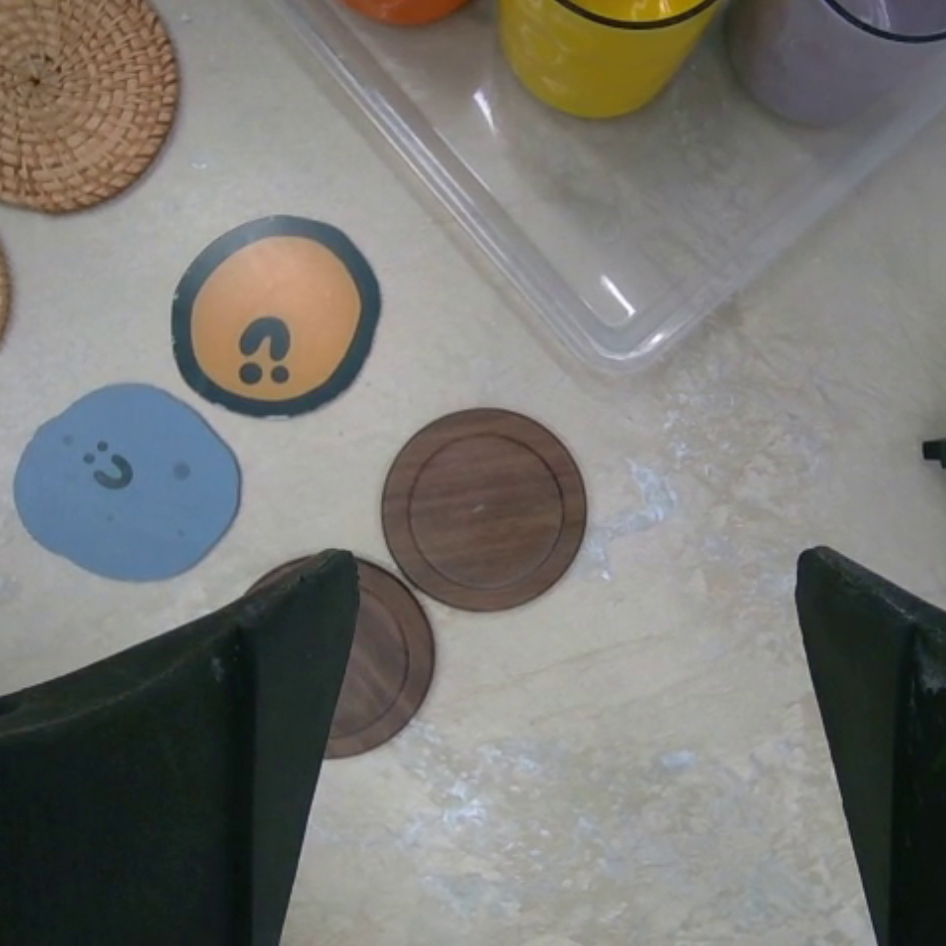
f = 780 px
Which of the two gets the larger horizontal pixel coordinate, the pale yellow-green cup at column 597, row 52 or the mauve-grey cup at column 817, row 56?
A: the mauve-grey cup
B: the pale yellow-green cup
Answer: A
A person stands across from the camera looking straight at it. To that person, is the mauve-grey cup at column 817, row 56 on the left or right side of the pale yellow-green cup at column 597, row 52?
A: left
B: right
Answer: A
